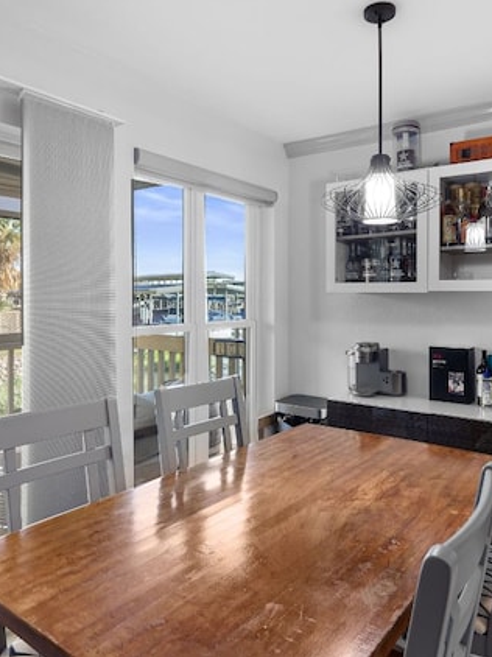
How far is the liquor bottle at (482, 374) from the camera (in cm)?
292.8
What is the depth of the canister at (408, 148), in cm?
310.5
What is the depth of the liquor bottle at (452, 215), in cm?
294.8
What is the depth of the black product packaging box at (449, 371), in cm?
300.0
